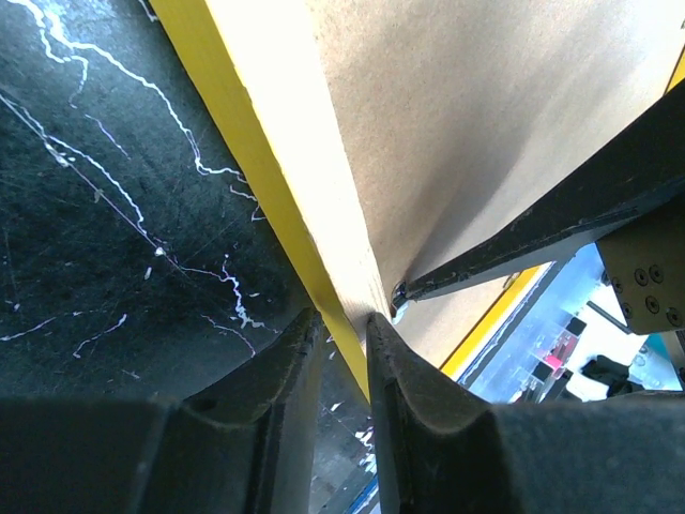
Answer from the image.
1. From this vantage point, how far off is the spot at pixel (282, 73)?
Maybe 8.1 centimeters.
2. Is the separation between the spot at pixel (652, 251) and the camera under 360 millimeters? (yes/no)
yes
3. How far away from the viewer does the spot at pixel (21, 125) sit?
Its depth is about 7.0 centimeters.
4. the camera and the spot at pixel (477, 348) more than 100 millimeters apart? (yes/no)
yes
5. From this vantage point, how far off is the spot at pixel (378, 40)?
Its depth is about 10.3 centimeters.
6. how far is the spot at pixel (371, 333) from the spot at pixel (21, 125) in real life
It's about 8.7 centimeters.
